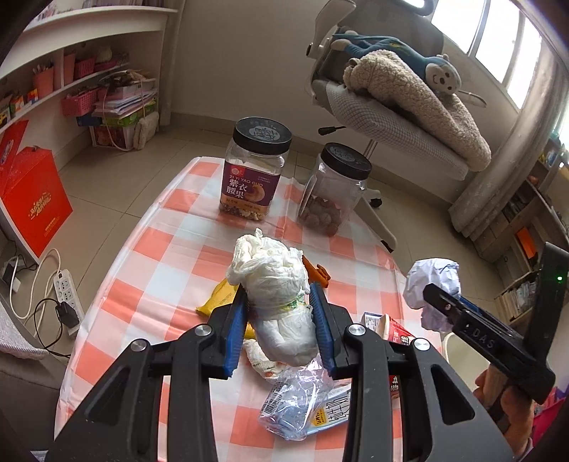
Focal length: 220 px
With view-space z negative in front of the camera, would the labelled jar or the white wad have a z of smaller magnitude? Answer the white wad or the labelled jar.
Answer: the white wad
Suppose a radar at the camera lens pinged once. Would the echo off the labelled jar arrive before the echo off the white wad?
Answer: no
